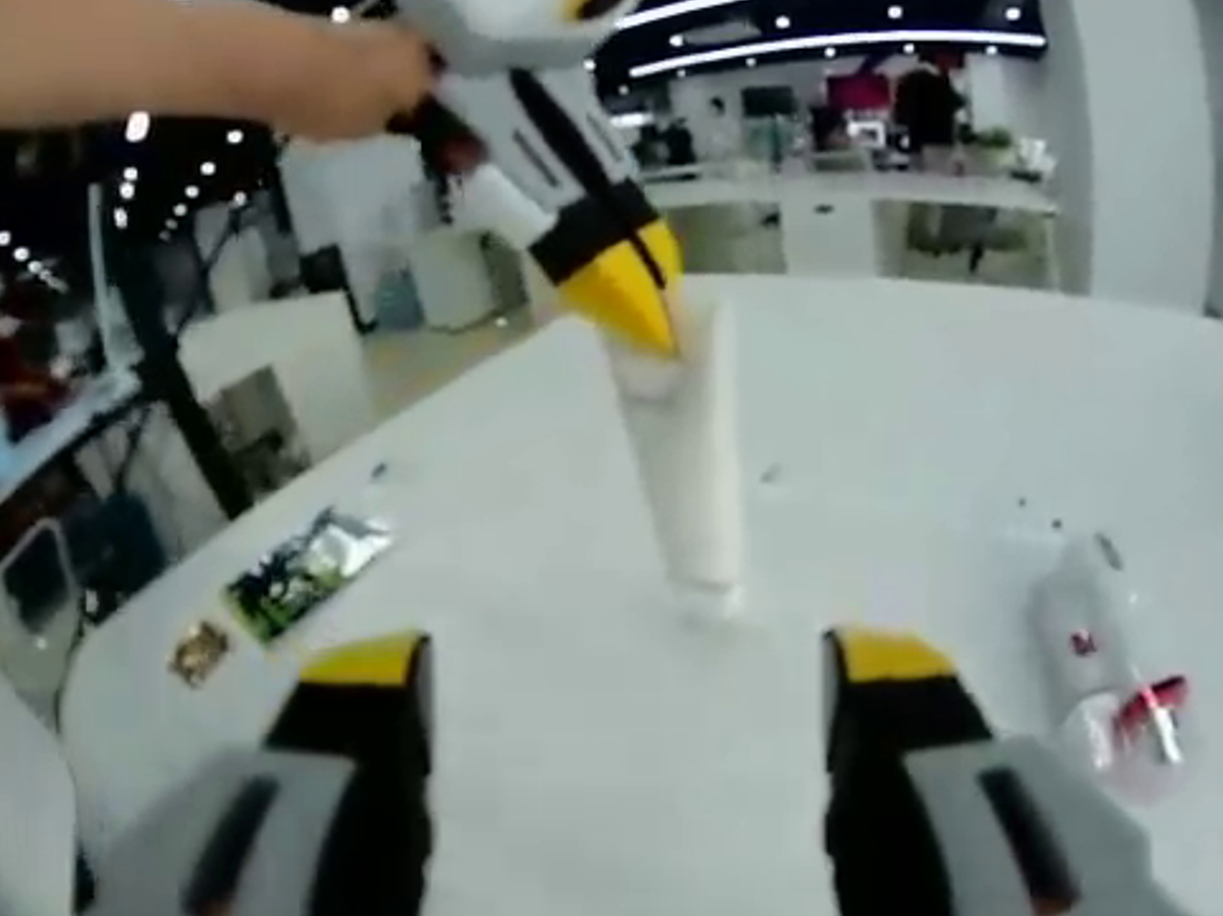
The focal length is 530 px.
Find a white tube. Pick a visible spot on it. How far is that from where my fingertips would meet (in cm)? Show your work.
Where the fingertips would meet: pixel (670, 618), depth: about 12.8 cm
White tube: pixel (678, 407), depth: about 21.5 cm
Ahead = object depth - fingertip depth = 21.5 - 12.8 = 8.7 cm
Right of the fingertips: about 1.0 cm
Down from the fingertips: about -5.3 cm
Total distance = sqrt(ahead^2 + right^2 + down^2) = sqrt(8.7^2 + 1.0^2 + (-5.3)^2) = 10.2 cm
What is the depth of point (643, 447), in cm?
23.2
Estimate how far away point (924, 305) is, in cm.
66.0
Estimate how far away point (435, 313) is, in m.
3.727
